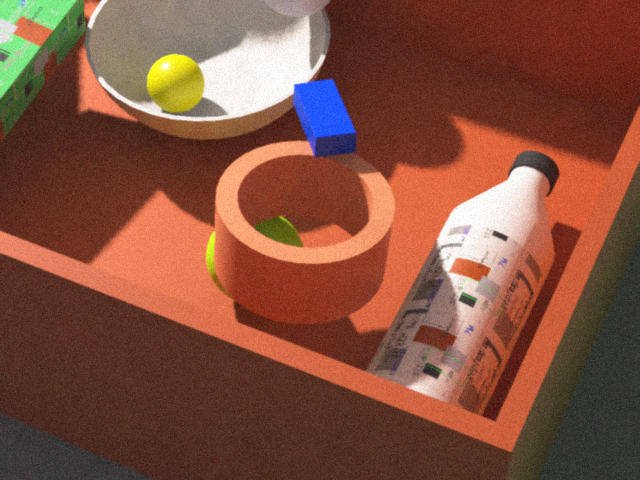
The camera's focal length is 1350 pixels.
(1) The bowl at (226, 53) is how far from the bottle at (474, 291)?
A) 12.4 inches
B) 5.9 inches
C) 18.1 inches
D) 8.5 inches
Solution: A)
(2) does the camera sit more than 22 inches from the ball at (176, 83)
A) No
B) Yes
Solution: B)
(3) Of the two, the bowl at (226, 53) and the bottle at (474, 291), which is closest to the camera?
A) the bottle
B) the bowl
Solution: A)
